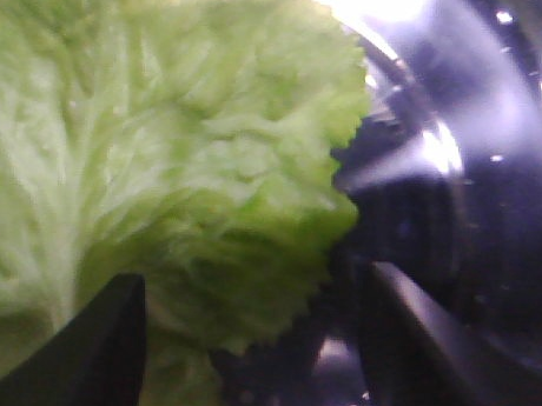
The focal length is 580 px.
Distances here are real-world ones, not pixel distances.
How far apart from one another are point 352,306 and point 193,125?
2.21 inches

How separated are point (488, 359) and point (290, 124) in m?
0.058

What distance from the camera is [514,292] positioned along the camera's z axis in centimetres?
13.9

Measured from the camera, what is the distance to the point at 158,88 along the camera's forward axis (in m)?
0.122

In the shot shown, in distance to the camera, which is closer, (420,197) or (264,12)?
(264,12)

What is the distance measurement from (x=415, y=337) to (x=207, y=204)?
51 mm

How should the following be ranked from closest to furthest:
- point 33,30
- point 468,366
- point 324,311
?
point 468,366 < point 33,30 < point 324,311

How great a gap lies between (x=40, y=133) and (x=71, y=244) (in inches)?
0.96

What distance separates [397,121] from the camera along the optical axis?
13.9 centimetres

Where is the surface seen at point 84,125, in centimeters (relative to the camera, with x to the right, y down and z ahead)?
(-3.9, -1.6, 12.1)

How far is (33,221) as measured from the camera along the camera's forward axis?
12.3 centimetres

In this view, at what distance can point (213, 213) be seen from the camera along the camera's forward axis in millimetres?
124

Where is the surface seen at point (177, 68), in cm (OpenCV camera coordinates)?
(-2.0, -2.8, 12.1)

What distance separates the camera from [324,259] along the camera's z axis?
0.130 metres

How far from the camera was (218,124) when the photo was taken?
0.123 m

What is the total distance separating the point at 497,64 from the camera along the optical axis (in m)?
0.133

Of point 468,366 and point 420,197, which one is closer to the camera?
point 468,366

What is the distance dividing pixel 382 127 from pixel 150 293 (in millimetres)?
66

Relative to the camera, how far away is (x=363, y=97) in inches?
4.73

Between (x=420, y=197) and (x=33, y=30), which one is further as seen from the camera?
(x=420, y=197)

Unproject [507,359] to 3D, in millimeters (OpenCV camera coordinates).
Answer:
(33, 22, 86)

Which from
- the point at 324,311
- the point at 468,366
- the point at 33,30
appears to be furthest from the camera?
the point at 324,311

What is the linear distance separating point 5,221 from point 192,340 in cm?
4.8
